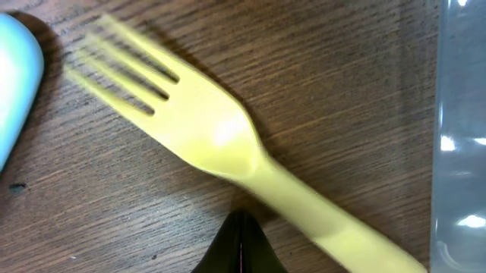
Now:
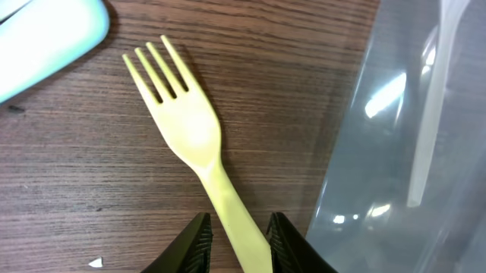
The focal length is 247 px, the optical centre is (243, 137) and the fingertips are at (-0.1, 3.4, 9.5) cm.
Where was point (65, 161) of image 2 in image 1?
[94, 220]
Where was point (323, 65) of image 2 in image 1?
out of view
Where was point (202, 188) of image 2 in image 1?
[256, 198]
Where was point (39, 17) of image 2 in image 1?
out of view
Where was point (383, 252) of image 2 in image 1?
out of view
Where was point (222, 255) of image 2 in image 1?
[316, 264]
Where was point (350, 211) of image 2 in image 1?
out of view
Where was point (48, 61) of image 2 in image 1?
[7, 119]
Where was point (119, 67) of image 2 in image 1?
[86, 92]
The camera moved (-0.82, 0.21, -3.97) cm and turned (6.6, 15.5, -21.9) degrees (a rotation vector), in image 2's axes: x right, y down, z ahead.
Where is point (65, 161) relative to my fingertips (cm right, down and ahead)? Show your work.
In image 1: (94, 220)
Lens distortion: small
Without the rotation = (94, 220) rotated by (-6.6, -15.5, 21.9) degrees = (-62, 182)
Shift in x = -62 - 65 = -127 px
Pixels from centre = -62 - 243 = -305 px
Depth = (focal length × move right - pixels from centre × move ahead) / shift = (247 × (-0.82) - (-305) × (-3.97)) / (-127) = (-202.54 - 1210.85) / (-127) = -1413.39 / (-127) = 11.1 cm
Right of the camera = (x - centre x) × depth / focal length = (65 - 243) × 11.1 / 247 = -8.0 cm
Down from the camera = (y - centre y) × depth / focal length = (161 - 137) × 11.1 / 247 = 1.1 cm
Offset = (right, down, depth) - fingertips = (-8.0, 1.1, 11.1) - (-0.1, 3.4, 9.5) = (-7.9, -2.3, 1.6) cm
Between the fingers? no
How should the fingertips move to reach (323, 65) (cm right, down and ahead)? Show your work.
In image 1: out of view, so can't triangulate
Estimated depth ≈ 12.1 cm
Right of the camera = (x - centre x) × depth / focal length = (323 - 243) × 12.1 / 247 = 3.9 cm
Down from the camera = (y - centre y) × depth / focal length = (65 - 137) × 12.1 / 247 = -3.5 cm
Offset = (right, down, depth) - fingertips = (3.9, -3.5, 12.1) - (-0.1, 3.4, 9.5) = (4.0, -6.9, 2.6) cm
Between the fingers? no
